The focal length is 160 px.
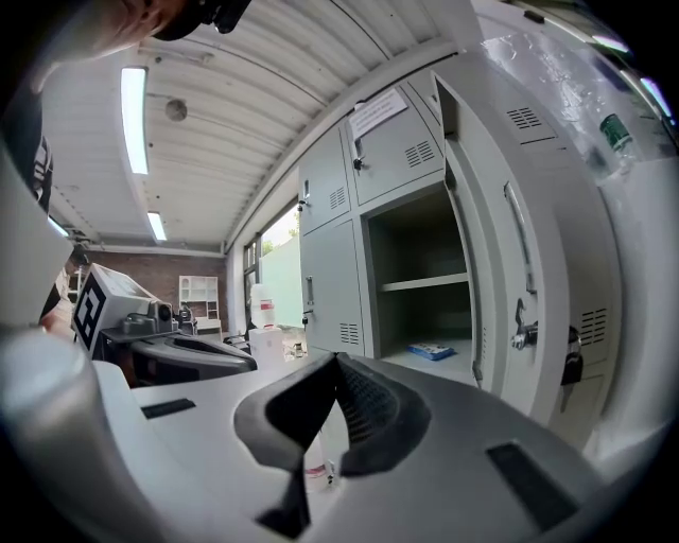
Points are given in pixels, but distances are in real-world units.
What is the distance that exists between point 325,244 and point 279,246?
206.8 centimetres

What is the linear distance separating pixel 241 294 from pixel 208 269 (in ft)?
4.24

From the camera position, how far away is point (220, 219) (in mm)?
2872

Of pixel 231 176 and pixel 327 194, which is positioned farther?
pixel 231 176

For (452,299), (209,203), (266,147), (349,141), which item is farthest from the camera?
(209,203)

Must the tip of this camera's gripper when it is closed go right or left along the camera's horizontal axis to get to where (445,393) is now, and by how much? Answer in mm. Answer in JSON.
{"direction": "right", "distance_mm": 47}

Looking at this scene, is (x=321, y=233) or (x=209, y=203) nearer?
(x=321, y=233)

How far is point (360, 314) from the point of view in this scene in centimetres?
44.0

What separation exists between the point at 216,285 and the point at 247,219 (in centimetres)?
221.8

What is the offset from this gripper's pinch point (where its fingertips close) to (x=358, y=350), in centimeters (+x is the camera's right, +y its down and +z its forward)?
(6.1, 17.2, 33.0)

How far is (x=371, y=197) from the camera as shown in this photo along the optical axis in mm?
427

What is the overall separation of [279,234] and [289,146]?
135.7cm

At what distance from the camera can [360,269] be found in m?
0.45

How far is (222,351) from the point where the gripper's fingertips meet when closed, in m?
0.11

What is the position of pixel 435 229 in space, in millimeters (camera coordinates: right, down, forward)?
(432, -195, 649)

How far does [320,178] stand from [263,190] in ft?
6.55

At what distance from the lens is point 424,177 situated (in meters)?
0.32

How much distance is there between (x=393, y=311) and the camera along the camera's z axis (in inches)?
20.79

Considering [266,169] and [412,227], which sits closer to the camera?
[412,227]

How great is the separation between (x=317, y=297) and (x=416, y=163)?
50.7 centimetres

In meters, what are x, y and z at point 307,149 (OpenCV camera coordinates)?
(-0.359, -1.379, 1.510)

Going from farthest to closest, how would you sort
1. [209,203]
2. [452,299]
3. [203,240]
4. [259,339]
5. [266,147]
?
[203,240], [209,203], [266,147], [259,339], [452,299]

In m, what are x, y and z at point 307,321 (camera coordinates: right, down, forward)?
(-0.119, 0.181, 0.571)

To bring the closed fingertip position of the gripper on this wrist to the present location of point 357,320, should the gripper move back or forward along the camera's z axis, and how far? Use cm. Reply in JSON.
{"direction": "forward", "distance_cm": 33.9}

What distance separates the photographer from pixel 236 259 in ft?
11.37

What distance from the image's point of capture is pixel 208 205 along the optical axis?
7.709 feet

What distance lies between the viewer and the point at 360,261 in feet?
1.47
